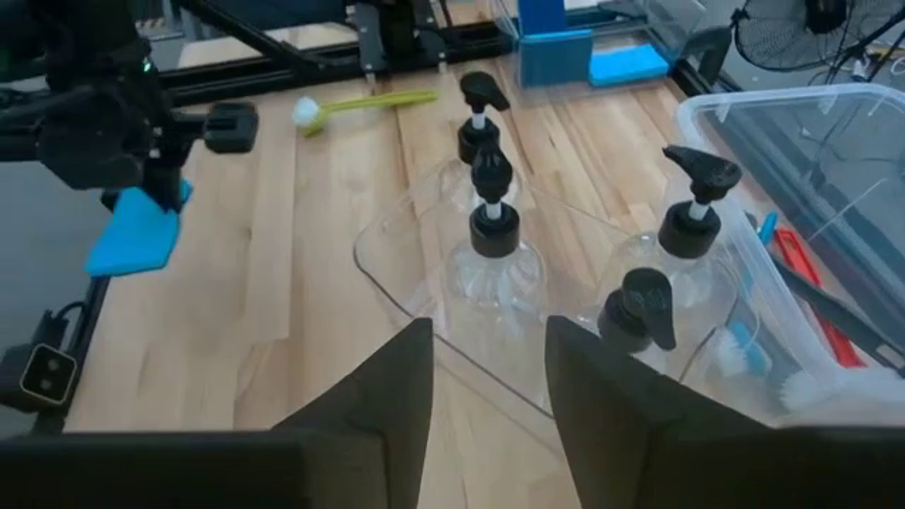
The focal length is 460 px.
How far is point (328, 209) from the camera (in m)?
0.528
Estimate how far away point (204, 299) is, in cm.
46.5
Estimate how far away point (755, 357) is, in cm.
36.5
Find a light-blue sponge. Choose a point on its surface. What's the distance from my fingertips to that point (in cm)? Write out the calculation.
Where the fingertips would meet: pixel (493, 335), depth ~ 10.9 cm
Light-blue sponge: pixel (632, 64), depth ~ 63.0 cm
Forward = object depth - fingertip depth = 63.0 - 10.9 = 52.1 cm
Right of the fingertips ~ 24.4 cm
Down from the fingertips ~ -28.6 cm
Total distance = sqrt(forward**2 + right**2 + down**2) = sqrt(52.1**2 + 24.4**2 + (-28.6)**2) = 64.2 cm
